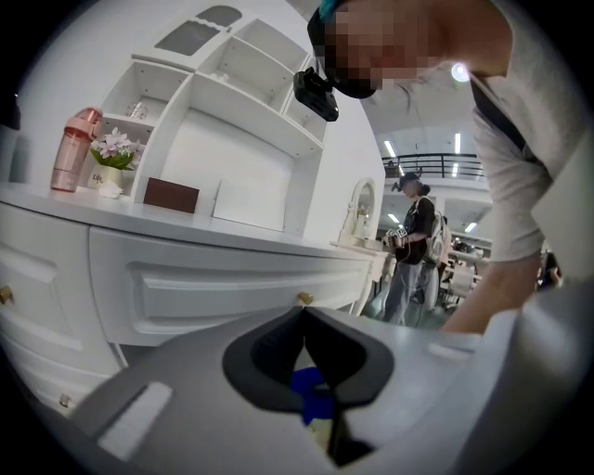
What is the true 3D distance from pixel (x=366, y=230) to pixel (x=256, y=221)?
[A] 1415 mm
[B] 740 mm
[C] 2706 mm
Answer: [A]
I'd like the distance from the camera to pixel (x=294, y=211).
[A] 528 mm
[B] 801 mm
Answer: [B]
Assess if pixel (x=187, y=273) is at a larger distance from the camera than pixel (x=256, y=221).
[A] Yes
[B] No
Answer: [B]
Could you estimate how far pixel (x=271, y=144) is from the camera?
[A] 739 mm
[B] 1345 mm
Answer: [A]
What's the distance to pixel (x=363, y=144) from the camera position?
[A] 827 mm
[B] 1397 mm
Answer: [B]
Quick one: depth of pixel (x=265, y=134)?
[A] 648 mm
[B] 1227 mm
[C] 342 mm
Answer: [A]
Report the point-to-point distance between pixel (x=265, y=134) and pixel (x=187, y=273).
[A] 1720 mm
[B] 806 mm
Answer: [B]
